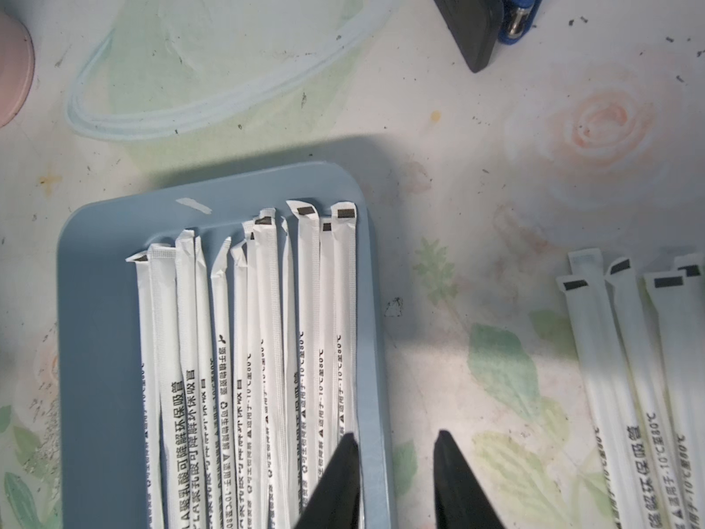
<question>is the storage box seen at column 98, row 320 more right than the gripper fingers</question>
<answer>no</answer>
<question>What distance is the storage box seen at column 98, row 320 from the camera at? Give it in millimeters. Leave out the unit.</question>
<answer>183</answer>
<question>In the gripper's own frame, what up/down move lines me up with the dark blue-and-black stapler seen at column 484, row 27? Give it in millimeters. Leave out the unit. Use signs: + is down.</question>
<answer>-123</answer>
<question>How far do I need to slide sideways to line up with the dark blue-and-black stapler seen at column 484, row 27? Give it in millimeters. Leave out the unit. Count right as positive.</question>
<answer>45</answer>
